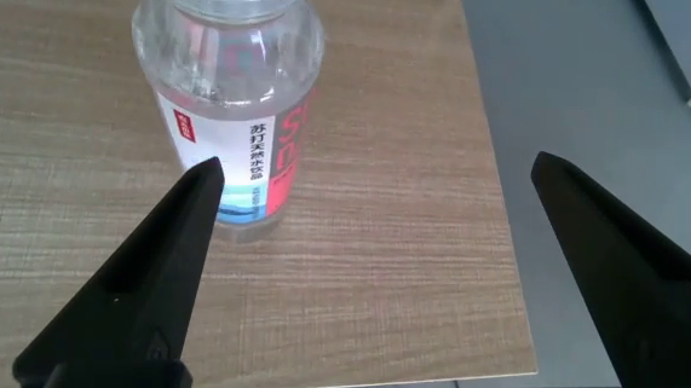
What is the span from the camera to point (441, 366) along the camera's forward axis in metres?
0.248

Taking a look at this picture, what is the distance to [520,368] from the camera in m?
0.257

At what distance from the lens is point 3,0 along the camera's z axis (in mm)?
267

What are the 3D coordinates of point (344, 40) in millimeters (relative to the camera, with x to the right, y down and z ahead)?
(-1, -129, 328)

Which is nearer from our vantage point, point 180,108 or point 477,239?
point 180,108

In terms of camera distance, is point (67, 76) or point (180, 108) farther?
point (67, 76)

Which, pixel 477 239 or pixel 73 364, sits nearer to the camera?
pixel 73 364

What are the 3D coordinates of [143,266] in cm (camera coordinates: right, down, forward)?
(-4.2, 1.5, 8.1)

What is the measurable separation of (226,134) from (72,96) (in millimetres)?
193

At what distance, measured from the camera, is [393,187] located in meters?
0.289

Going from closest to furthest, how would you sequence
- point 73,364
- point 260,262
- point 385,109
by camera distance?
point 73,364, point 260,262, point 385,109

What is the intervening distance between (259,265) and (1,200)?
15.3 centimetres

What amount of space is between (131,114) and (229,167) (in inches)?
6.12

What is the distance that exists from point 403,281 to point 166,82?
19.7 cm

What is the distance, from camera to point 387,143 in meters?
0.300

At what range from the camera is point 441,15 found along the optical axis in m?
0.363

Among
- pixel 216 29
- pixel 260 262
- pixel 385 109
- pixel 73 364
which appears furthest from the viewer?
pixel 385 109

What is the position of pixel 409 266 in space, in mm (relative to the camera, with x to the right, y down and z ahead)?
(43, 49, 269)

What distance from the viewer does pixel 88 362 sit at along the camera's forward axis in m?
0.061

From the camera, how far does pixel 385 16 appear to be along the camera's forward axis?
349mm

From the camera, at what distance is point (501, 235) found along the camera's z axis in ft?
0.959

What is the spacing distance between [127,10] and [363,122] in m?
0.195
